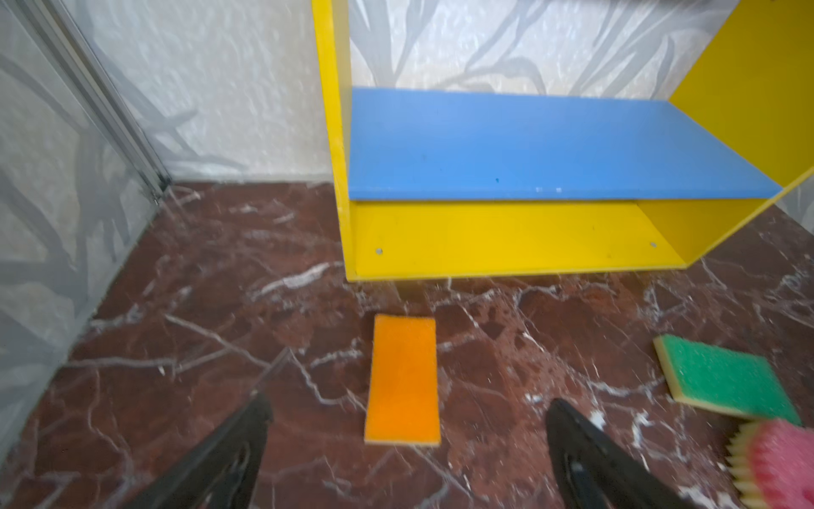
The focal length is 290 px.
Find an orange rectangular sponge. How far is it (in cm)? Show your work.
Location: (402, 401)
Edge pixels: (371, 378), (437, 381)
Apparent size = sqrt((437 - 371)^2 + (381 - 378)^2) = 66 px
Actual size: about 6.6 cm
Depth = focal length * actual size / apparent size = 290 * 6.6 / 66 = 29.0 cm
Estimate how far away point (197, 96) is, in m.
0.41
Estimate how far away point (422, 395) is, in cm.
27.8
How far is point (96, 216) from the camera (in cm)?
38.8
